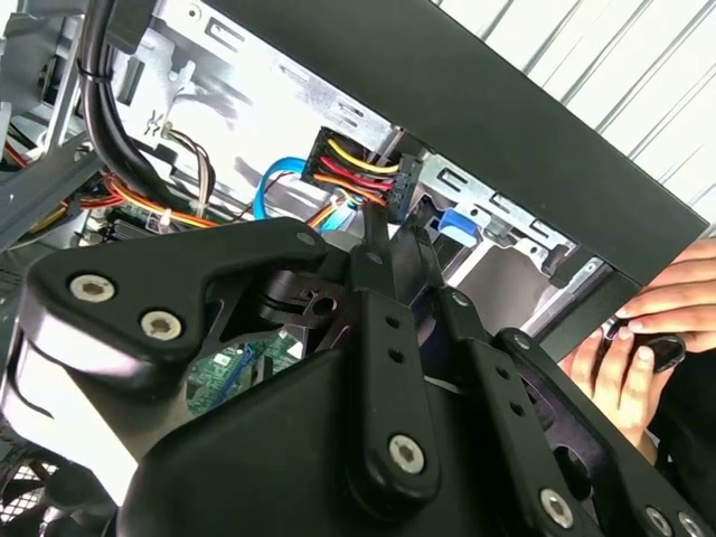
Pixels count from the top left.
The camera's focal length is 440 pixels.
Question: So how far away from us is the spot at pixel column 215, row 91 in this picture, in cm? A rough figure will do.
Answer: 30

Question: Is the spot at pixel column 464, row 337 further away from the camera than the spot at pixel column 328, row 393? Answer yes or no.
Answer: Yes

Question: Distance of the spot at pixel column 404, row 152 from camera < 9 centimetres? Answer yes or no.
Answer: No

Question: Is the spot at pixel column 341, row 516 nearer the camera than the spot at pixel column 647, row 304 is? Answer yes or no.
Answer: Yes

